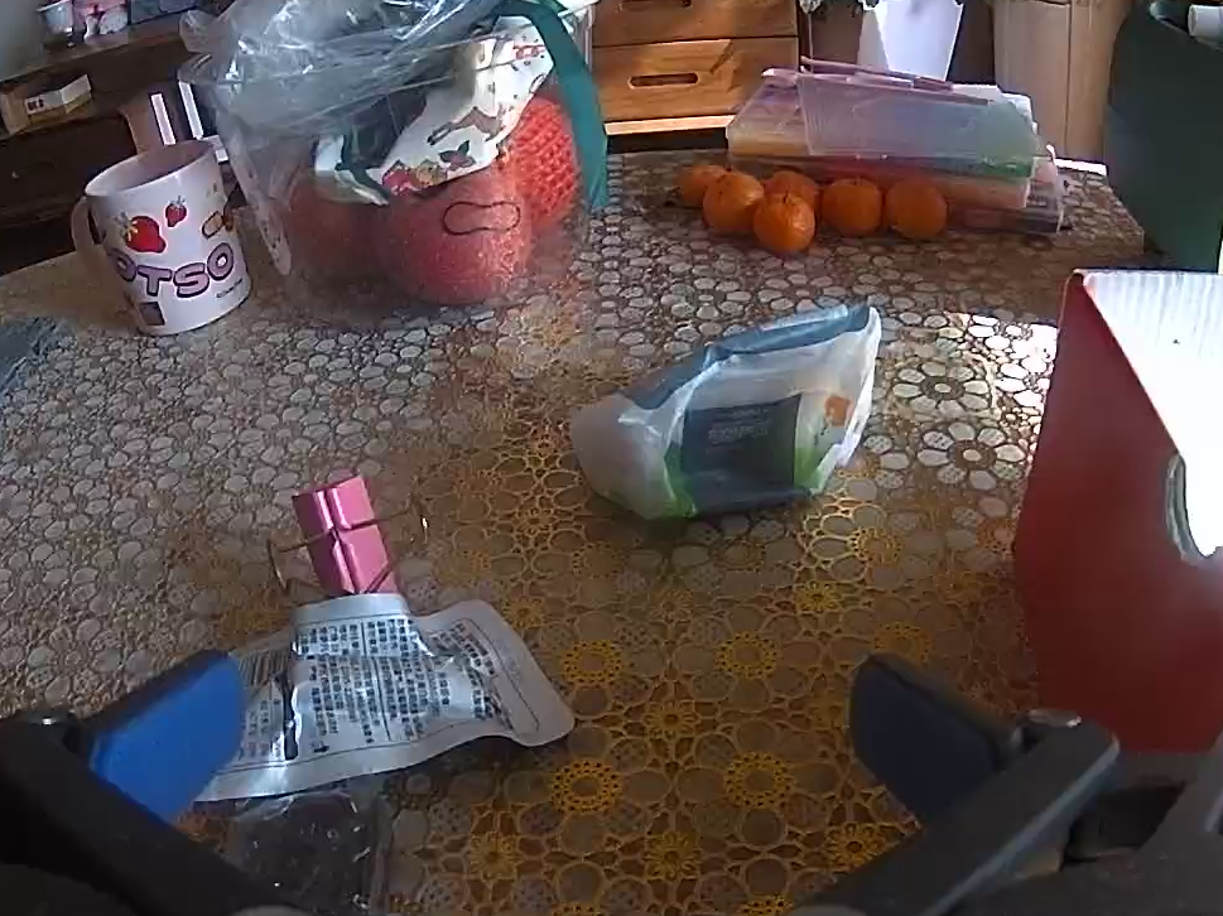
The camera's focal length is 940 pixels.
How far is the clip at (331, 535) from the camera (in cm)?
29.6
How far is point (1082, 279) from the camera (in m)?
0.231
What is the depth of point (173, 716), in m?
0.108
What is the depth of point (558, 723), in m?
0.268
